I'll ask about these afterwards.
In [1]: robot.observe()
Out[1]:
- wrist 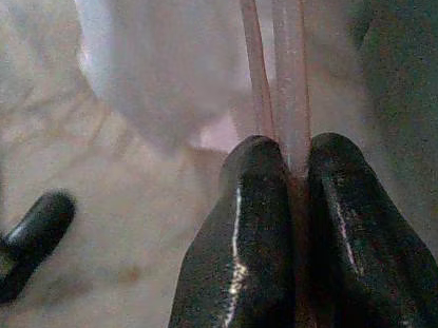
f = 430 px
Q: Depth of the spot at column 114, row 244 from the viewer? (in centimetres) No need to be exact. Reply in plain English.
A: Relative to the camera, the spot at column 114, row 244 sits at a depth of 68 cm.
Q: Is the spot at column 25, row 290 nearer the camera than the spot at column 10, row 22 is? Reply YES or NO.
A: YES
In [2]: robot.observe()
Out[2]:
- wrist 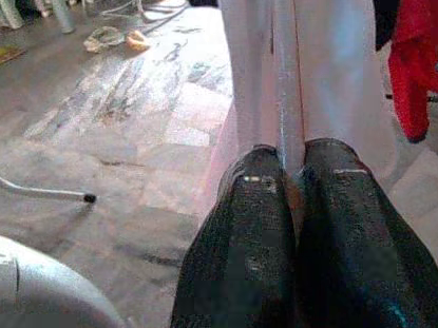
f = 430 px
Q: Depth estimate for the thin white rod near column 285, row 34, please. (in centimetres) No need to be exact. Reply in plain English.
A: Measured from the camera, the thin white rod near column 285, row 34 is 11 cm away.
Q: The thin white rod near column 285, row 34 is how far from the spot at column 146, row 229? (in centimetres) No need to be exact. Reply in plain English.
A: distance from the spot at column 146, row 229 to the thin white rod near column 285, row 34 is roughly 101 cm
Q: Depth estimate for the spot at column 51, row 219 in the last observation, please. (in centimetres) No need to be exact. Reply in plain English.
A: The camera is separated from the spot at column 51, row 219 in the last observation by 117 cm.
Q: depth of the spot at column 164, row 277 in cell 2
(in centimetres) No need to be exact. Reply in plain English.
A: The spot at column 164, row 277 in cell 2 lies at roughly 97 cm from the camera.
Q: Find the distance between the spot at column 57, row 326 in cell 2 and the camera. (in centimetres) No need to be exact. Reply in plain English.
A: From where the picture was taken, the spot at column 57, row 326 in cell 2 is about 41 cm away.
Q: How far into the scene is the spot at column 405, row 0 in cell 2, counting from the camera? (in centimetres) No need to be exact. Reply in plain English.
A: Relative to the camera, the spot at column 405, row 0 in cell 2 sits at a depth of 68 cm.
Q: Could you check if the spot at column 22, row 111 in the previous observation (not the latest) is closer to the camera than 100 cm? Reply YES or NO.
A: YES
